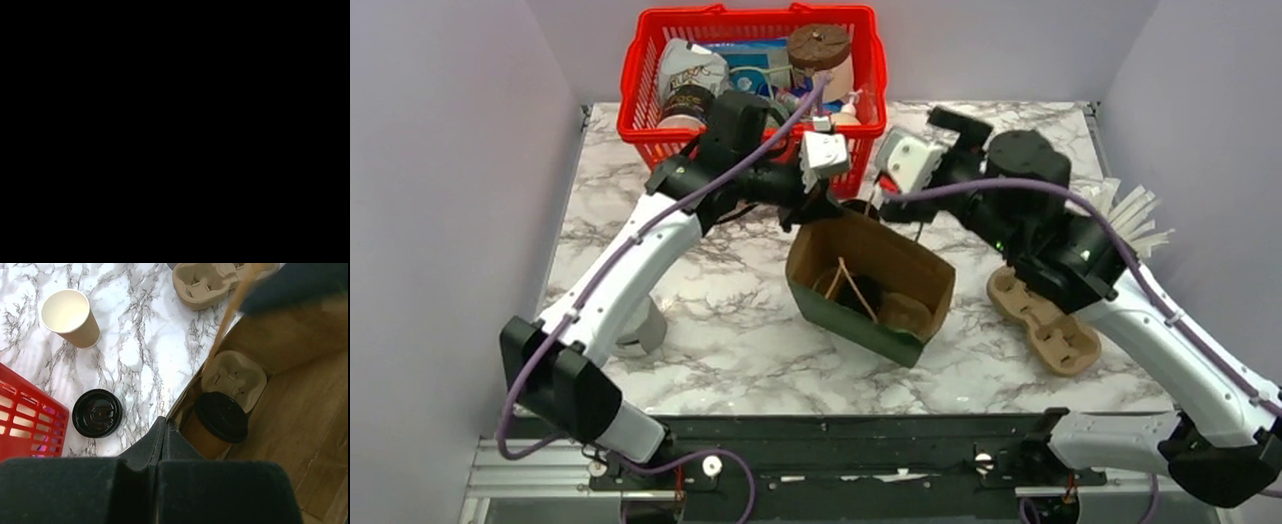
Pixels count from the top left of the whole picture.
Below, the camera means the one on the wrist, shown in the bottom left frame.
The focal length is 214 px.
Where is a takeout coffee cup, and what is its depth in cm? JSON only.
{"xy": [68, 317], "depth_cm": 37.5}
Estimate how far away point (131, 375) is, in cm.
43.6
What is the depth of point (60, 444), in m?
0.383
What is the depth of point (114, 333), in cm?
46.0
